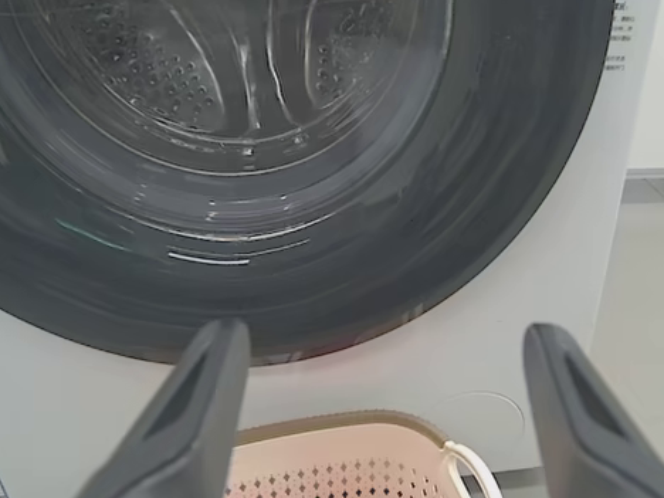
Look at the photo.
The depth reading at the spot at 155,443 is 3.2 in.
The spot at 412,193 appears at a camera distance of 18.2 in.
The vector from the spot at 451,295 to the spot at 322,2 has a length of 8.5 in.
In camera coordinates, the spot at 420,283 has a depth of 18.7 in.
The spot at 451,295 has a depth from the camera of 19.2 in.
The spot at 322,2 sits 17.8 in from the camera.
